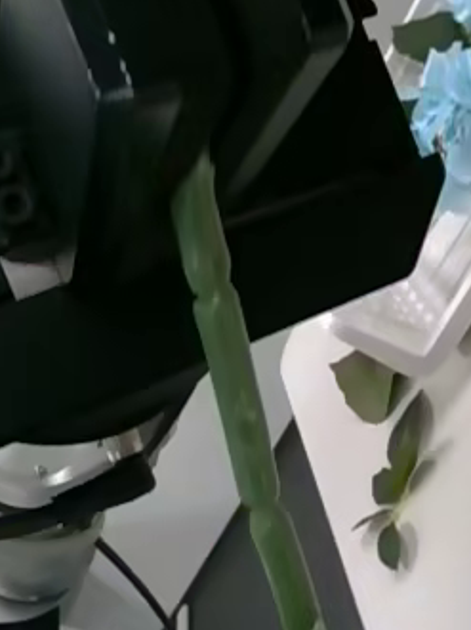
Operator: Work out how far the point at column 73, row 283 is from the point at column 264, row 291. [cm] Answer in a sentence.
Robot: The real-world distance between the point at column 73, row 283 and the point at column 264, row 291 is approximately 3.0 centimetres.
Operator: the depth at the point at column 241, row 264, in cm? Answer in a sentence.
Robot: The distance from the camera to the point at column 241, row 264 is 11.9 centimetres.
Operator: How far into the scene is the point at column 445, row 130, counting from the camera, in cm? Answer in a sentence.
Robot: The point at column 445, row 130 is at a depth of 58.0 centimetres.
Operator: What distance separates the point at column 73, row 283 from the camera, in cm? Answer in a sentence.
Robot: In camera coordinates, the point at column 73, row 283 has a depth of 11.5 centimetres.
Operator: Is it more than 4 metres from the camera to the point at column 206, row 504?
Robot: no
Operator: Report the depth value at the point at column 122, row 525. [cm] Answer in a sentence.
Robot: From where the picture was taken, the point at column 122, row 525 is about 297.2 centimetres away.
